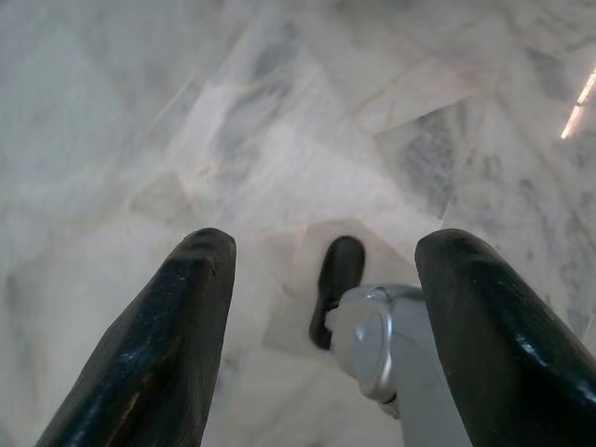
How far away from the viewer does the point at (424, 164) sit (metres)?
Roughly 0.653 m.

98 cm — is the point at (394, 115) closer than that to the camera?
Yes

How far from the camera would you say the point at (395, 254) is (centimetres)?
I'd estimate 64.6 cm.

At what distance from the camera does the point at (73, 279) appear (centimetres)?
Its depth is about 63.0 cm.

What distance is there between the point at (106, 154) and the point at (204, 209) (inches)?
My estimate is 7.6 in.

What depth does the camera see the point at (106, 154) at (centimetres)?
Approximately 64.1 cm.

